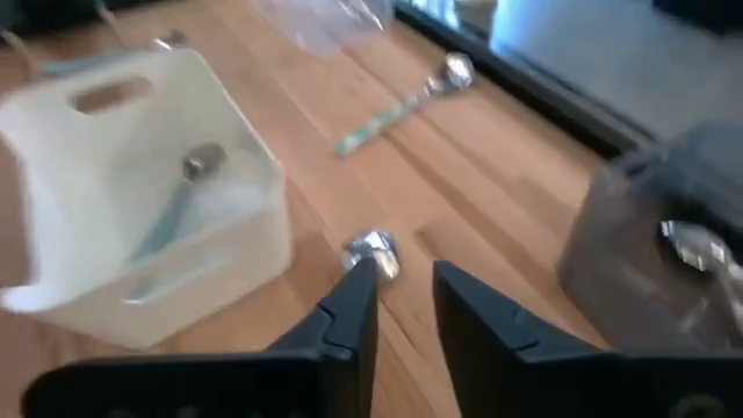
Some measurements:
[request] What's the lateral misalignment of the silver spoon located at x=695, y=243 relative to the jaws? Answer in metres.
[reply] Right: 0.207 m.
[request] how far do the fingers have to go forward to get to the blue-handled spoon located at x=174, y=209
Answer in metres.
[reply] ~0.175 m.
[request] Sideways move to line up with the blue-handled spoon located at x=174, y=209, please. Answer in metres.
[reply] Left: 0.169 m.
[request] How far ahead along the tool axis is the silver spoon located at x=695, y=243 from the TCP? Answer in metres.
[reply] ~0.136 m.
